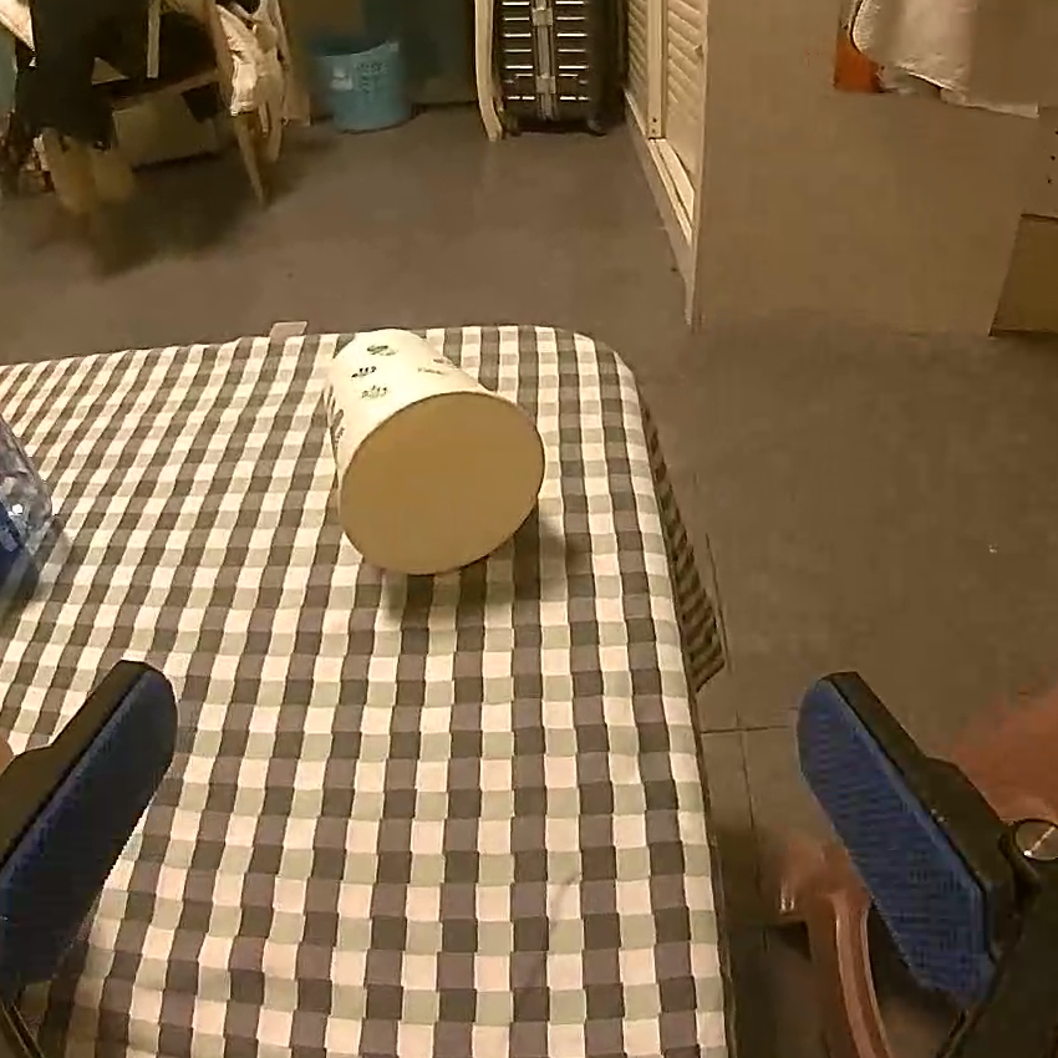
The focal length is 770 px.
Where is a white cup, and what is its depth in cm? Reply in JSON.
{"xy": [438, 462], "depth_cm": 25.5}
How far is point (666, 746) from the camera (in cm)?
21.9
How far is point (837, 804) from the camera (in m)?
0.090
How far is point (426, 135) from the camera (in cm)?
233.6
